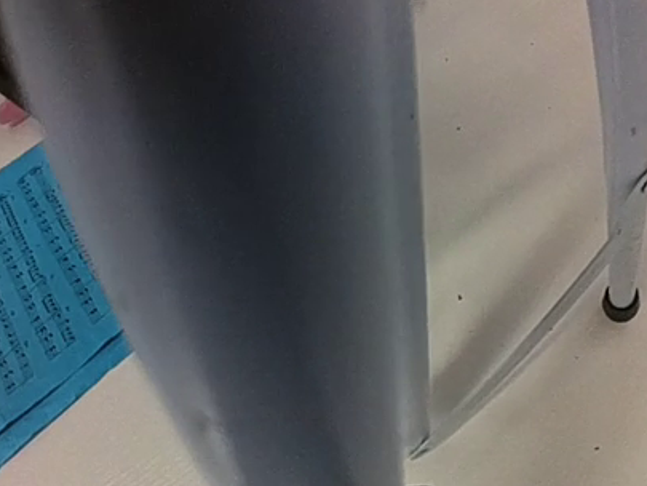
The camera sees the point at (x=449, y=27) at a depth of 41 centimetres.
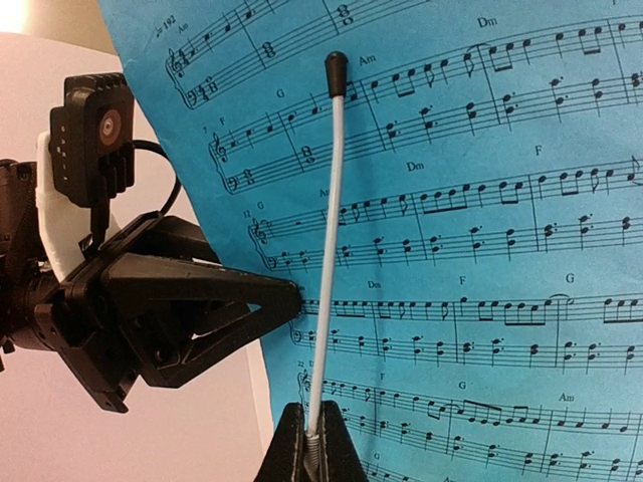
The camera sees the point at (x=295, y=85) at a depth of 10 centimetres.
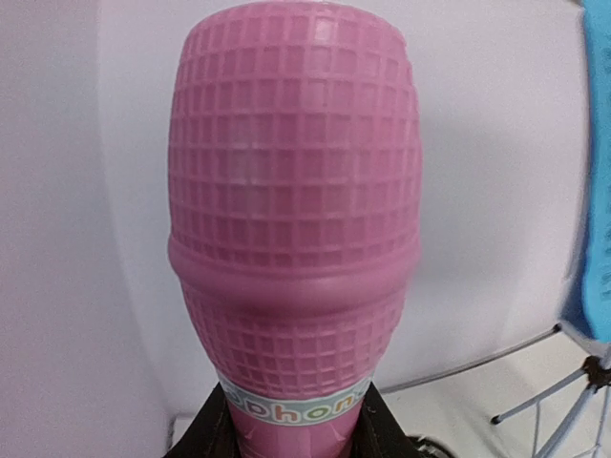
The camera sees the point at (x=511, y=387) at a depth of 59 centimetres.
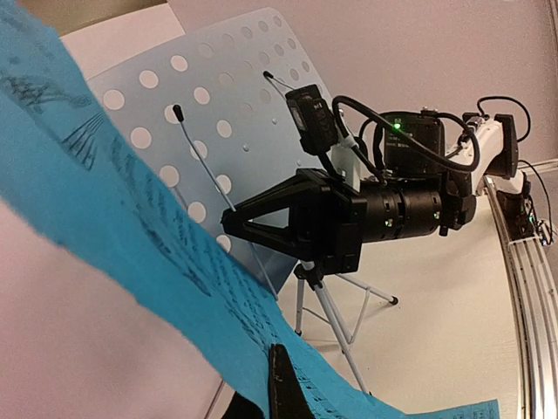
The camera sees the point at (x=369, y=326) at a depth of 66 centimetres.
